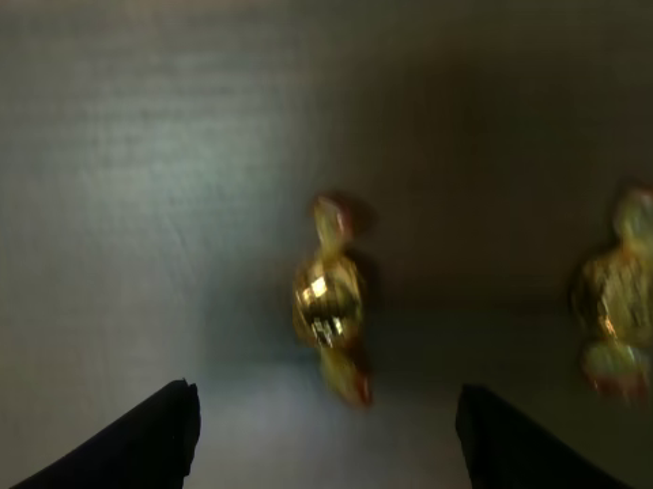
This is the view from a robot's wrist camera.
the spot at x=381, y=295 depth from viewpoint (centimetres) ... 12.6
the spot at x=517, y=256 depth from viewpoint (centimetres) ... 12.3
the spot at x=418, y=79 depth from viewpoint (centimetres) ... 11.6
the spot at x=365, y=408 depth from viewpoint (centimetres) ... 13.2
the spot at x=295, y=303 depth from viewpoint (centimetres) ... 11.8
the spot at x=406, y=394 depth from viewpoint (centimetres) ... 13.1
